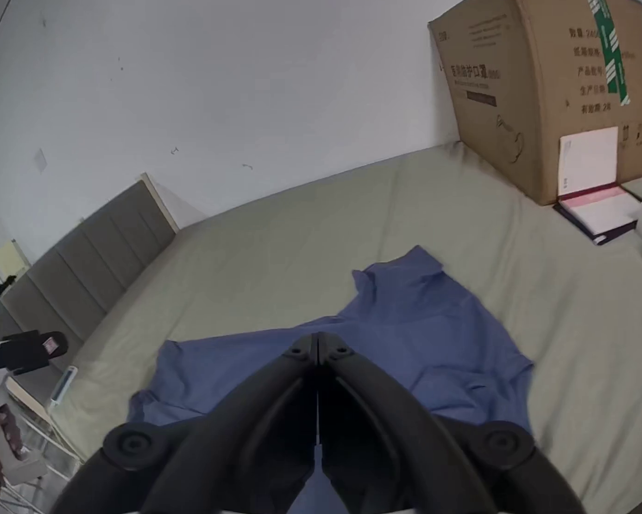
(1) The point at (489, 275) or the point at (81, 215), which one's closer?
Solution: Weighing the point at (81, 215) against the point at (489, 275) for camera distance, the nearer is the point at (489, 275).
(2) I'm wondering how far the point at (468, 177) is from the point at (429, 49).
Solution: The segment joining the point at (429, 49) and the point at (468, 177) has a length of 0.561m.
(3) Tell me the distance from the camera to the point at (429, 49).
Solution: The range from the camera to the point at (429, 49) is 0.738m.
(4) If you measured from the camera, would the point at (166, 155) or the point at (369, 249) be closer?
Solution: Of the point at (369, 249) and the point at (166, 155), the one nearer the lens is the point at (369, 249).
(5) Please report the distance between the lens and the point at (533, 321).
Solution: Measured from the camera, the point at (533, 321) is 0.294m away.
